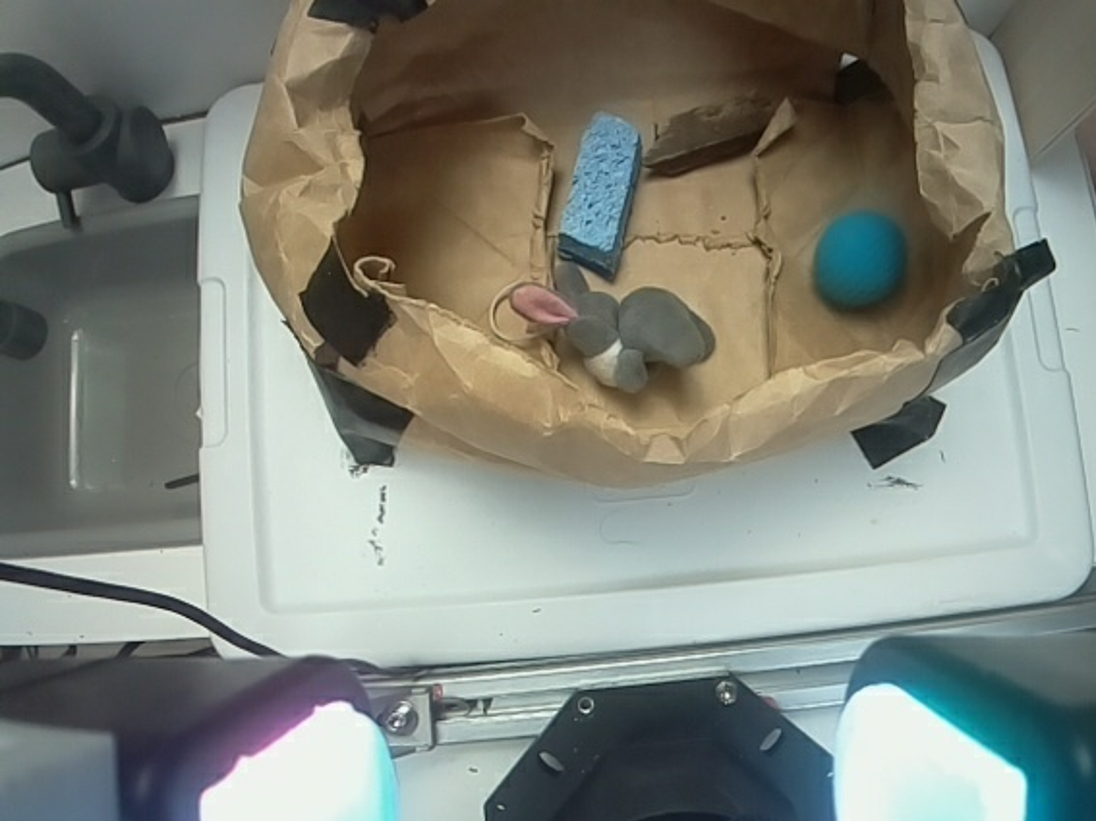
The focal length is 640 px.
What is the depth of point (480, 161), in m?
0.300
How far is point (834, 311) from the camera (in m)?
0.287
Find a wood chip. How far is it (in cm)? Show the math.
Pixel: (710, 134)
Opposite edges: (647, 153), (774, 114)
Apparent size = √((774 − 647)² + (153 − 114)²) = 133 px
Physical size ≈ 6.3 cm
Depth = focal length × physical size ÷ apparent size = 640 × 6.3 ÷ 133 = 30.3 cm
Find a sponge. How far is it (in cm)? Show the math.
Pixel: (604, 192)
Opposite edges: (584, 267), (620, 119)
Apparent size = √((620 − 584)² + (267 − 119)²) = 152 px
Physical size ≈ 7.2 cm
Depth = focal length × physical size ÷ apparent size = 640 × 7.2 ÷ 152 = 30.3 cm
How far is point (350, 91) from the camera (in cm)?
21.0
